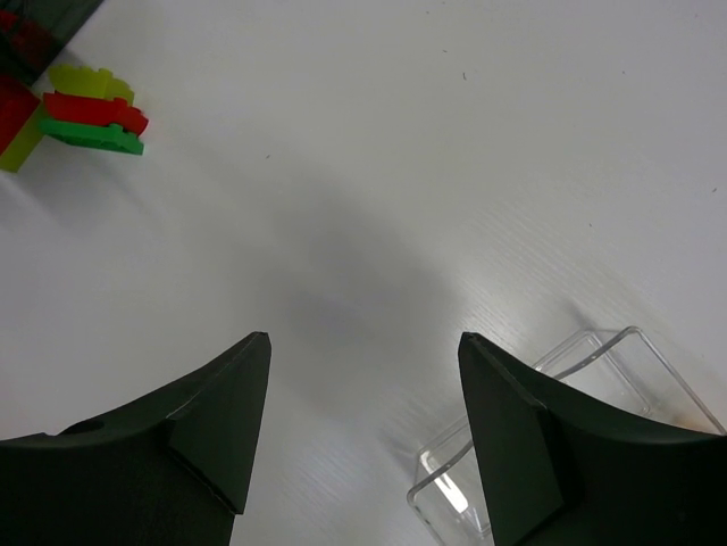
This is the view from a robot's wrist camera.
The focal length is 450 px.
Question: Which side edge of the frame is the yellow-green lego at pixel 72,80 closest to: left or right?
Answer: left

Question: For someone standing behind the camera and looking the same way, is the yellow-green lego at pixel 72,80 to their left or right?
Answer: left

